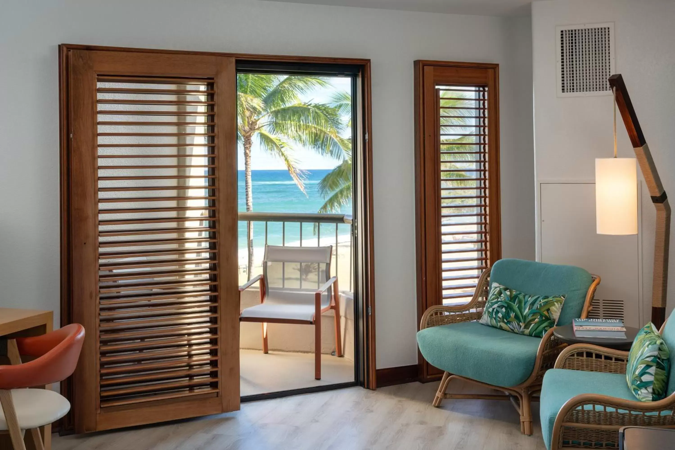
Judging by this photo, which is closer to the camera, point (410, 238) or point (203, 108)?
point (203, 108)

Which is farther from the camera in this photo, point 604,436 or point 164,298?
point 164,298

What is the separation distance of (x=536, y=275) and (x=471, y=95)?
1.35 m

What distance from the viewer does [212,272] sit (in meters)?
3.47

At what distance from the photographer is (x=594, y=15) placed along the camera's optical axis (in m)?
3.93

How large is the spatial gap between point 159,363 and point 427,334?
1553 millimetres

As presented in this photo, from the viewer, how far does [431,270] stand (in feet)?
13.5

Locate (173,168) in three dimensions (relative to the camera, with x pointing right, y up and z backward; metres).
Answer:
(-0.93, 0.32, -3.44)

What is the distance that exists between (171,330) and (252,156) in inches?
199

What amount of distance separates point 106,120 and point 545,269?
2675mm

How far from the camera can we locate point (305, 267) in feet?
17.2

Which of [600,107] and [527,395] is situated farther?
[600,107]

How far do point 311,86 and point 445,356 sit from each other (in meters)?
4.28

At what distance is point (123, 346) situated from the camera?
3.32 meters

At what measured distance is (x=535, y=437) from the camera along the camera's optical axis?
3.18 m

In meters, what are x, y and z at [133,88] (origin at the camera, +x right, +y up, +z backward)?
(-1.12, 0.75, -3.34)

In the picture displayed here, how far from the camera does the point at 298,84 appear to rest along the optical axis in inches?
281

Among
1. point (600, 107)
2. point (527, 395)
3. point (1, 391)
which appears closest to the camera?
point (1, 391)

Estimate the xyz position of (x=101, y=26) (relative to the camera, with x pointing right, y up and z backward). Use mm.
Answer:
(-1308, 1103, -3365)

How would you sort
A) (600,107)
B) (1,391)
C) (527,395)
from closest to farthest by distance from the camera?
(1,391)
(527,395)
(600,107)

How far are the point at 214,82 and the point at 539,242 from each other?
2.31 m

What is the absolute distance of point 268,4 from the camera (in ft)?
12.2

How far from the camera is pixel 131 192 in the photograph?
3396 millimetres
